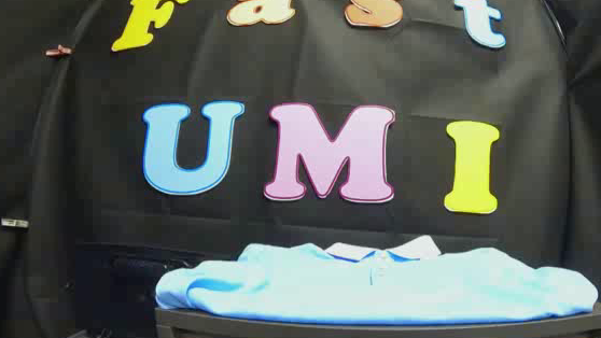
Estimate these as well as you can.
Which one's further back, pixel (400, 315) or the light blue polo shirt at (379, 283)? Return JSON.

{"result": "light blue polo shirt at (379, 283)"}

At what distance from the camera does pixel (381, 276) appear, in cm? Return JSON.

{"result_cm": 33.7}

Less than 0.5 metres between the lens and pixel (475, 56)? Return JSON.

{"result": false}

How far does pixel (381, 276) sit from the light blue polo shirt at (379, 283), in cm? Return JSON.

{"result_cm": 3.2}

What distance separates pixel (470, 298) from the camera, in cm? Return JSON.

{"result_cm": 23.6}

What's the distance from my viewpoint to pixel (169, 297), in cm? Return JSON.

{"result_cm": 25.6}

